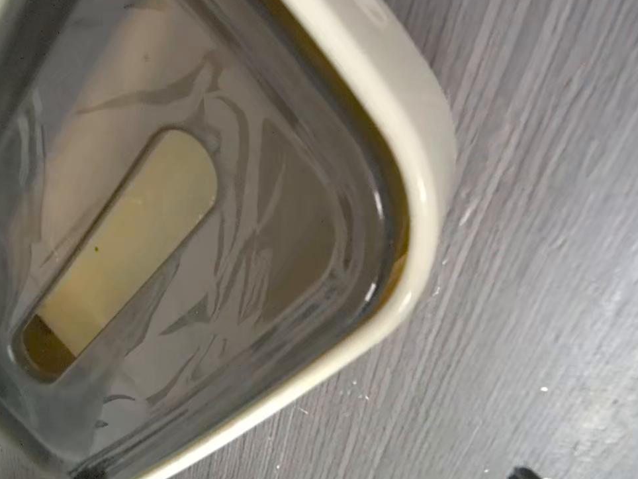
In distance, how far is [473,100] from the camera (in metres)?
0.140

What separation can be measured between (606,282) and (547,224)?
0.027 metres

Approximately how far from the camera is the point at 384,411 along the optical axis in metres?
0.201

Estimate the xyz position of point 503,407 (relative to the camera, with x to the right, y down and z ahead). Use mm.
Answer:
(74, 63, 180)

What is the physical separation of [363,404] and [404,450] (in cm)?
2.8

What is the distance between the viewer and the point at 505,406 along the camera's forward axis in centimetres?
18.0

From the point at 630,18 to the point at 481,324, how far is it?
0.330 feet

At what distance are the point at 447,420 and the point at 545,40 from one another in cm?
14.1

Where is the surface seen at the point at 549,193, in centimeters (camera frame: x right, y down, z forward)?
(7.4, -1.4, 14.3)

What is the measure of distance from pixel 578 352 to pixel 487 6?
4.49 inches

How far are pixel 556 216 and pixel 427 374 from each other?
0.079 m

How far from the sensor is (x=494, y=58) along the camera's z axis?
0.439 ft

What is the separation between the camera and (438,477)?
205mm

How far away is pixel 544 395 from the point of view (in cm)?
17.2

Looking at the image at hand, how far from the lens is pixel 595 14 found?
122mm

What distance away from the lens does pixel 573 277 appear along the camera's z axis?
5.95 inches

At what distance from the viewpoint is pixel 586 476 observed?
180 mm

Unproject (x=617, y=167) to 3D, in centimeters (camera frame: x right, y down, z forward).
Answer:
(8.9, -2.0, 13.4)
